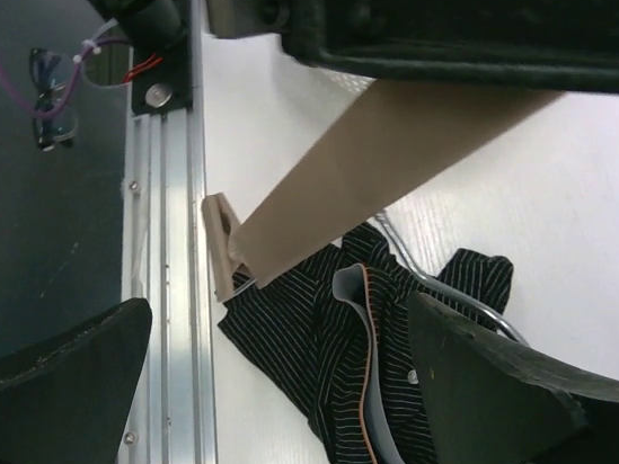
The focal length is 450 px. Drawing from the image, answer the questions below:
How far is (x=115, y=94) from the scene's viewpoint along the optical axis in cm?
50.2

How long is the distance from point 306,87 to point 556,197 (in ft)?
0.825

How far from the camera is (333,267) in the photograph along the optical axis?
367 millimetres

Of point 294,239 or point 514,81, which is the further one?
point 294,239

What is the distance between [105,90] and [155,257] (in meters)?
0.222

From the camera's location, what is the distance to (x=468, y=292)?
32.7cm

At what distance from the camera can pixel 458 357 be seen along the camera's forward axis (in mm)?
104

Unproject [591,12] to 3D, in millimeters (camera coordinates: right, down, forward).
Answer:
(41, -32, 66)

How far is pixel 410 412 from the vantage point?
1.030 feet

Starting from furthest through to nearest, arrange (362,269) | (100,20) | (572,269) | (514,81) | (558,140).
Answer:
1. (100,20)
2. (558,140)
3. (572,269)
4. (362,269)
5. (514,81)

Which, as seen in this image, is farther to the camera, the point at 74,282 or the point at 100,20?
the point at 100,20

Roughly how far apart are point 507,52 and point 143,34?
478 millimetres

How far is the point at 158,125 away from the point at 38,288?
20.9cm

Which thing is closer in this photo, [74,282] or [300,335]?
[300,335]

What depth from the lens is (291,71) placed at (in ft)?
1.526

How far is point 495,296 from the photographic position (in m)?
0.317

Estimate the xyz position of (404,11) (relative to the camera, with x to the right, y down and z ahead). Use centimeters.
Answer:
(1.8, -4.1, 8.5)

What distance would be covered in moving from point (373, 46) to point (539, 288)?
0.319m

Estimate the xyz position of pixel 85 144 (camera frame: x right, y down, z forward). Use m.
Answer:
(-0.249, -0.097, 0.486)

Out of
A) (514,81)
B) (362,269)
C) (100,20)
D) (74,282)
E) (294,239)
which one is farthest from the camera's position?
(100,20)

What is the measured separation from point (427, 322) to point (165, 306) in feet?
1.070

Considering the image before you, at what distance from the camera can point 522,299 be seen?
1.142 feet

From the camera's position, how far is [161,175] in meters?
0.455
